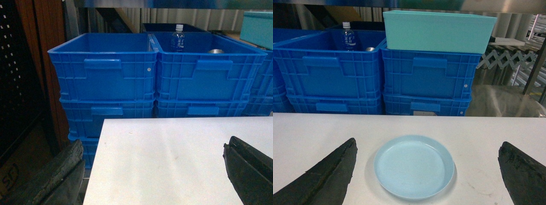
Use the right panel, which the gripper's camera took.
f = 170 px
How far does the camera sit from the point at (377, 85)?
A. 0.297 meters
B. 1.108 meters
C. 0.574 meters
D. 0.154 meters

C

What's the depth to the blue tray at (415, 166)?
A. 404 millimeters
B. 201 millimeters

A

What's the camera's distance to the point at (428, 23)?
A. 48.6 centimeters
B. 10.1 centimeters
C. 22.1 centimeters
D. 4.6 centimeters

A

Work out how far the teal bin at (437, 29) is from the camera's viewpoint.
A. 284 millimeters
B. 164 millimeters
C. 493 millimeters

C

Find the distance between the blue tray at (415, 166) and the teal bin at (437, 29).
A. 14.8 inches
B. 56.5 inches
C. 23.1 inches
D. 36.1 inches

A

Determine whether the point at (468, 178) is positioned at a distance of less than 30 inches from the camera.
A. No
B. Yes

B

